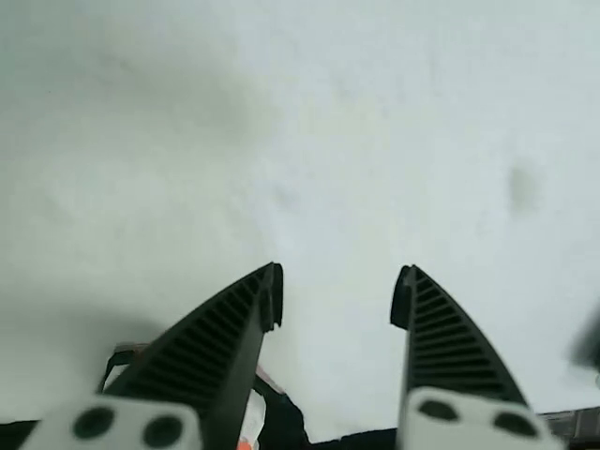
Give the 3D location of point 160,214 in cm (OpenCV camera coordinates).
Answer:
(-7.0, -0.2, 22.3)

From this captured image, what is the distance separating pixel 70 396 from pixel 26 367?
3.4 cm

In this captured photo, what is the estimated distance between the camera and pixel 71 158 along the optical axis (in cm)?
21.2

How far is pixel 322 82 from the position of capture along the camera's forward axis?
0.19m

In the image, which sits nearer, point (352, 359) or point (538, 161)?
point (538, 161)

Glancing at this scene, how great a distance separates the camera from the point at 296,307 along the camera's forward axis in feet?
0.80

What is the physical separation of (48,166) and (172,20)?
98 mm

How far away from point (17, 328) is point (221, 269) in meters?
0.14

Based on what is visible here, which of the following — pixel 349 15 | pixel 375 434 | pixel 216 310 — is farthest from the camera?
pixel 375 434

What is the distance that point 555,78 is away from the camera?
0.18m

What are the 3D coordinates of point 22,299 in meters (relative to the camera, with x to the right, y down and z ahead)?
(-0.160, 0.048, 0.251)

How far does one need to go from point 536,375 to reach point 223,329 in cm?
23.1

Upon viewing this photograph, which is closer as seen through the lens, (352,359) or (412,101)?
(412,101)

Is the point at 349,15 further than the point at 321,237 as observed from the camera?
No

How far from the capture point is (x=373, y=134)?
0.656ft

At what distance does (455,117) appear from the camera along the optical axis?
0.640ft

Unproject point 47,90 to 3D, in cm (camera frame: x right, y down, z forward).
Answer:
(-11.5, -6.0, 19.8)

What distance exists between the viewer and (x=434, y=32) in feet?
0.59

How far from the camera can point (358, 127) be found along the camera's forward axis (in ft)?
0.65

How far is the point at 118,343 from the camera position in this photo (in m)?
0.26

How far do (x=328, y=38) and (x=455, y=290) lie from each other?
147mm

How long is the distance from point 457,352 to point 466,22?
0.477 feet

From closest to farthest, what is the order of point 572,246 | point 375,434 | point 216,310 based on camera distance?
point 216,310
point 572,246
point 375,434
